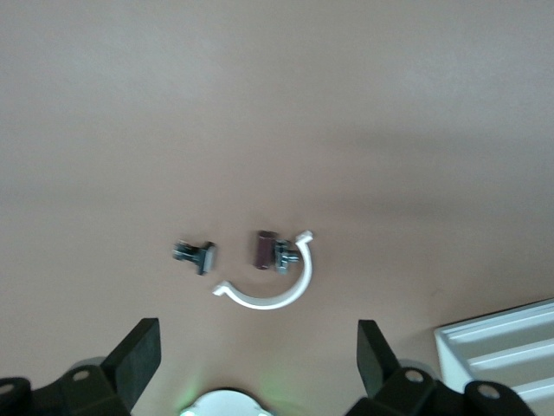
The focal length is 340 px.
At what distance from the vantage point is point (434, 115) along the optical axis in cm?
52.0

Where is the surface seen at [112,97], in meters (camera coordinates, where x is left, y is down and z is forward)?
(0.252, -0.172, 0.501)

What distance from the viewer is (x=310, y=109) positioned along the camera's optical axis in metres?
0.513

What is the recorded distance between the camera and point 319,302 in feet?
2.044

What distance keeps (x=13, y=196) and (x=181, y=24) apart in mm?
390

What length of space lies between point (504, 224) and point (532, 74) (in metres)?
0.243

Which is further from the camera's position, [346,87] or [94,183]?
[94,183]

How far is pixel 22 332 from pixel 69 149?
1.239 feet

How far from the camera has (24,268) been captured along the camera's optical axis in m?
0.588

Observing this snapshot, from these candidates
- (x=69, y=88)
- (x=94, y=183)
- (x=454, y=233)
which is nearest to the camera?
(x=69, y=88)

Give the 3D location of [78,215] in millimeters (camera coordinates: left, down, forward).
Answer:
(338, 6, 559)

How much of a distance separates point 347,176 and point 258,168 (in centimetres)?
14.5

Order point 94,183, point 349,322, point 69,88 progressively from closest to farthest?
point 69,88 → point 94,183 → point 349,322

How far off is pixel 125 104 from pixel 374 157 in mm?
395

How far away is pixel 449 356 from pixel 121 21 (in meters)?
0.753

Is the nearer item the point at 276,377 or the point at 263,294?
the point at 263,294

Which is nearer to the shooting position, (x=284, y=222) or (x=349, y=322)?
(x=284, y=222)

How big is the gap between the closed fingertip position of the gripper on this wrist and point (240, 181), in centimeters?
40.2

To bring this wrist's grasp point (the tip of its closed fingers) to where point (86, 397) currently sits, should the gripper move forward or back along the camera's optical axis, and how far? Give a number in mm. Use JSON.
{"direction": "back", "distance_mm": 71}

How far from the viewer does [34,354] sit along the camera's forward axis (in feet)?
2.124

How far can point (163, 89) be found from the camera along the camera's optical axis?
499 mm

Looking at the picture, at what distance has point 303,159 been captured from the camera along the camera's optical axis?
1.762 feet

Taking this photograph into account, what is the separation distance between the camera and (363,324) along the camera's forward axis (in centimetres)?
14.2

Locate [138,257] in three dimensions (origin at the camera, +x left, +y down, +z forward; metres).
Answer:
(0.247, 0.081, 0.587)

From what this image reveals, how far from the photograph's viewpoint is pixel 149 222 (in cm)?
56.6

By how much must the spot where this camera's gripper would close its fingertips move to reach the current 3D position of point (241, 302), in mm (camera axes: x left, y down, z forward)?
(58, 99, 431)

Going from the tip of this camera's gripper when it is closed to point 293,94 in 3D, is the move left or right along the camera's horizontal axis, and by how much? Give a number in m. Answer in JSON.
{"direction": "right", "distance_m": 0.030}
